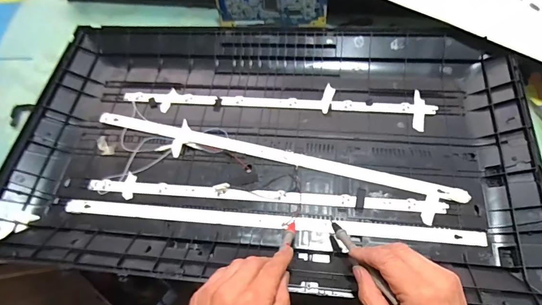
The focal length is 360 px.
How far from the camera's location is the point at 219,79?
604 mm

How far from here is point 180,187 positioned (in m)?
0.51

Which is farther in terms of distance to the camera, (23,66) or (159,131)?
(23,66)

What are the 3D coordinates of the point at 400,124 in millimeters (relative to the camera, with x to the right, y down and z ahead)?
(192, -41, 526)

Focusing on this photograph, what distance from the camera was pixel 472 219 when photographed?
44.7 centimetres

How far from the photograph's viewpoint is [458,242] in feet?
1.42

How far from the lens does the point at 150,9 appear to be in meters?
0.74

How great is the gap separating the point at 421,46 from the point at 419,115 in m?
0.12

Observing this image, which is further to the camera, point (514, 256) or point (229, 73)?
point (229, 73)

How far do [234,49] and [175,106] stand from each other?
0.14 metres

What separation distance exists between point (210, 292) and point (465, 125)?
417 mm

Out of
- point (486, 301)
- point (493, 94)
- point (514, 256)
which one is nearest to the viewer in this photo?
point (486, 301)

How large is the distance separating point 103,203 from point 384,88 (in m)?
0.46

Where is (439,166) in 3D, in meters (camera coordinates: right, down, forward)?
(0.233, 0.020, 0.488)

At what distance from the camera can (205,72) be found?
24.11 inches

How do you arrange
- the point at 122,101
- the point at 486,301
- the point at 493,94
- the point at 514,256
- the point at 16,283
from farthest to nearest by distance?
the point at 16,283 > the point at 122,101 > the point at 493,94 > the point at 514,256 > the point at 486,301

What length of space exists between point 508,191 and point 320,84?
0.30 metres

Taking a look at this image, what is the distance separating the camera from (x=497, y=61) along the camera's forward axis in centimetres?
53.4

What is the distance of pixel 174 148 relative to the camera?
0.54 meters

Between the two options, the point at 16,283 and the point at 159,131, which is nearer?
the point at 159,131

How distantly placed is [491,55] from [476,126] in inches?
4.80

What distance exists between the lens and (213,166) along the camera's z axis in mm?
525

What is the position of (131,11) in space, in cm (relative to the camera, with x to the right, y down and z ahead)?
(-28.1, -28.4, 74.1)
